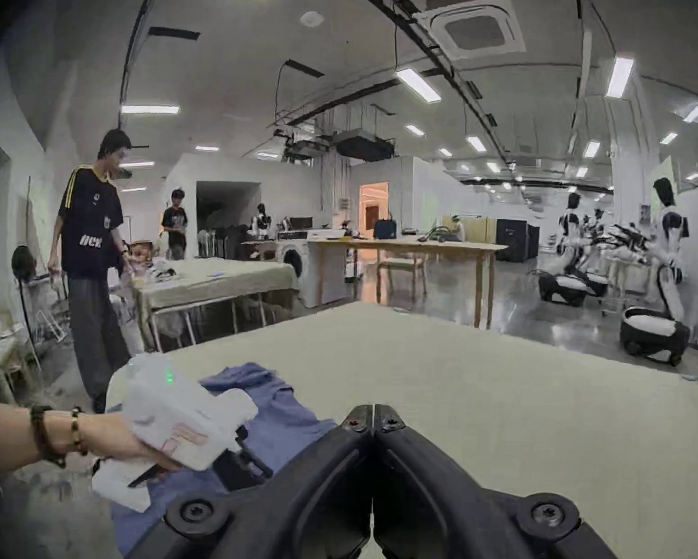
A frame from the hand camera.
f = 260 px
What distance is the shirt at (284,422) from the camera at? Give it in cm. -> It's roughly 44.9 centimetres from the lens.
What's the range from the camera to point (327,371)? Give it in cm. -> Looks like 65.9 centimetres.
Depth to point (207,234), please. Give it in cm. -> Point (207,234) sits about 614.7 centimetres away.
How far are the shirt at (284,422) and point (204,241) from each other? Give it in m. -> My estimate is 6.917 metres.
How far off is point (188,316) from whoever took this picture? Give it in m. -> Roughly 1.488 metres from the viewpoint.
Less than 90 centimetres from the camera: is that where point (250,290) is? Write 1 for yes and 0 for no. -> 0
